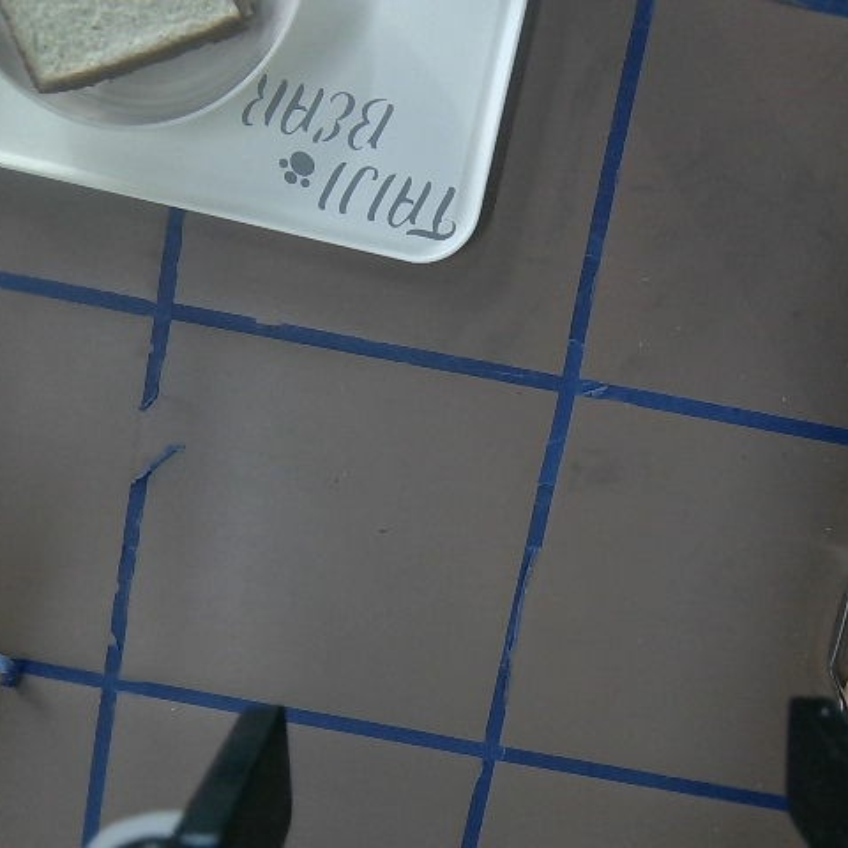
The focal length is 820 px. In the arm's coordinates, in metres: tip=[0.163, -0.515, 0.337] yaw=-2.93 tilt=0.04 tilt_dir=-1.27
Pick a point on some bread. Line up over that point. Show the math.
Bread: pixel (73, 43)
Spot straight below the gripper: (495, 479)
Error right in the picture ≈ -0.216 m
Error up in the picture ≈ 0.242 m
Picture right, in the arm's axes = (cos(yaw), sin(yaw)) = (cos(-2.93), sin(-2.93)) = (-0.978, -0.210)
Picture up, in the arm's axes = (-sin(yaw), cos(yaw)) = (0.210, -0.978)
Move = error right · picture right + error up · picture up = -0.216 · (-0.978, -0.210) + 0.242 · (0.210, -0.978) = (0.262, -0.191) m
New position = tip + move = (0.163, -0.515) + (0.262, -0.191) = (0.425, -0.706) m
Length of the move = √(0.262² + (-0.191)²) = 0.324 m
Lined up before moving (within 0.02 m)? 0.324 ≥ 0.02, so no
